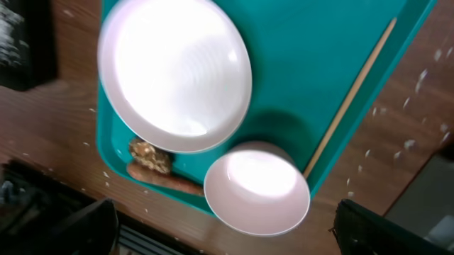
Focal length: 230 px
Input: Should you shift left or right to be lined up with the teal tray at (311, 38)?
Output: right
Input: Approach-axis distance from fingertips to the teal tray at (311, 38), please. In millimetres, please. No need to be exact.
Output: 175
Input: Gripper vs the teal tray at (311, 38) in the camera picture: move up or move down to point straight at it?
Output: up
